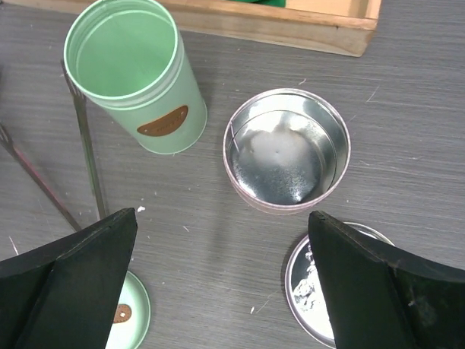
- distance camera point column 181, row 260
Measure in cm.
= 36.3
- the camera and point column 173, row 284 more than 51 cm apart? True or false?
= false
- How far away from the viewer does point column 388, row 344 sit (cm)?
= 7.9
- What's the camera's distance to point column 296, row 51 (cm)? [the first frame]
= 41.9
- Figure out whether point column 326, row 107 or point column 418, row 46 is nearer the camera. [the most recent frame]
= point column 326, row 107
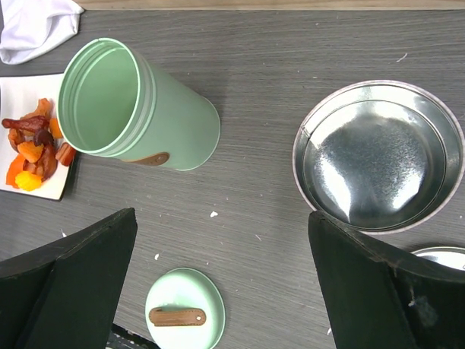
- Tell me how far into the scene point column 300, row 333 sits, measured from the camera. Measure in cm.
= 32.7
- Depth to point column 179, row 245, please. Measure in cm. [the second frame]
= 39.7
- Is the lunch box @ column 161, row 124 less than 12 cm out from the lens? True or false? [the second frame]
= false
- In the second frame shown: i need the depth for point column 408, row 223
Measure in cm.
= 25.6
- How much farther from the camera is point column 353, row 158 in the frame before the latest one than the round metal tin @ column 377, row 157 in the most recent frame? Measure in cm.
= 6.9
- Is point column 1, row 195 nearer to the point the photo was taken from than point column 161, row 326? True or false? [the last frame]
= false
